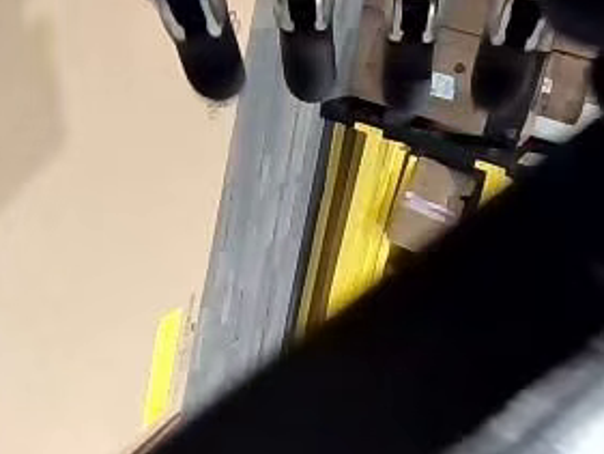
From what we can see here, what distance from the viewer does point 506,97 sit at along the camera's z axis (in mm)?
195

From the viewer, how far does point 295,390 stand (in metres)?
0.119

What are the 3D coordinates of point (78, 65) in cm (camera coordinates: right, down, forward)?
(-11.8, -8.6, 38.2)

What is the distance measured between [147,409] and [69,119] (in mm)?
280

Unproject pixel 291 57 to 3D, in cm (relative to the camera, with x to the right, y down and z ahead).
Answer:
(-0.2, -4.5, 18.3)

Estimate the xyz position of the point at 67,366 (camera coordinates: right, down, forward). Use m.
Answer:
(-0.153, 0.093, 0.463)

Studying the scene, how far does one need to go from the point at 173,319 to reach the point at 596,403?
0.491 metres

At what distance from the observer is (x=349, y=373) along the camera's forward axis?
0.381 ft

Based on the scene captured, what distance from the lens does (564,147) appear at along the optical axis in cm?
11.2

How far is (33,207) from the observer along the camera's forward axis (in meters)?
0.385

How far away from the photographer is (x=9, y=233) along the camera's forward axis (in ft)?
1.238

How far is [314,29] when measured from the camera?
173mm

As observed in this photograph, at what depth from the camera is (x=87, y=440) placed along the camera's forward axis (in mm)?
507

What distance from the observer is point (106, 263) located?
0.464 m
